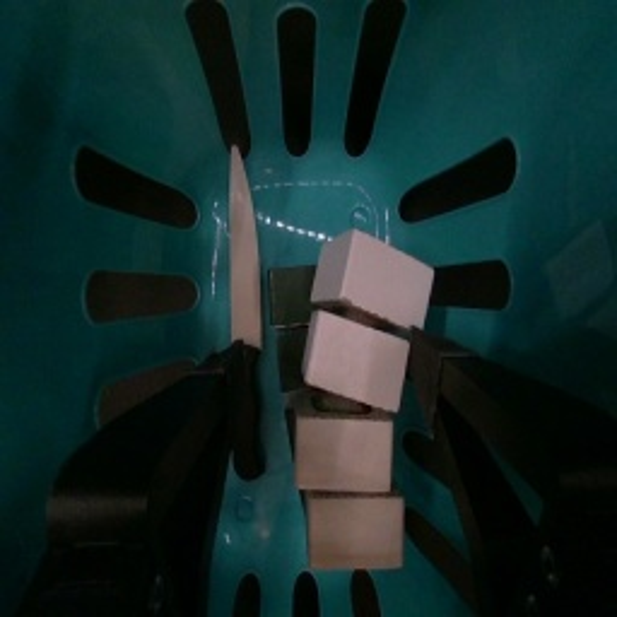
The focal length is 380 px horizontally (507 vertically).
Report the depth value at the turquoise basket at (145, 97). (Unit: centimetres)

Roughly 13.4 cm.

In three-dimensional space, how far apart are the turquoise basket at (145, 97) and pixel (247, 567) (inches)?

6.9 in or so.

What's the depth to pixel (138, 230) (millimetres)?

Depth: 151 mm.

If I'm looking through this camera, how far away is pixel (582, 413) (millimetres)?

The camera is 82 mm from pixel (582, 413).

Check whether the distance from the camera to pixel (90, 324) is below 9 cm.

no

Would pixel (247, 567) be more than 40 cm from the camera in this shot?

no

